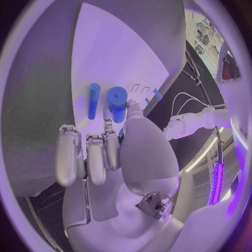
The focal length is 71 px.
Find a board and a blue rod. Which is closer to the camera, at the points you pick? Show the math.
Board: at (115, 47), depth: about 6.6 cm
Blue rod: at (94, 100), depth: about 8.7 cm
Depths: 6.6 < 8.7
Answer: board
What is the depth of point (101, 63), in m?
0.071
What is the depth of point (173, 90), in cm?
57.5
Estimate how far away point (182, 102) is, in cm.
55.3
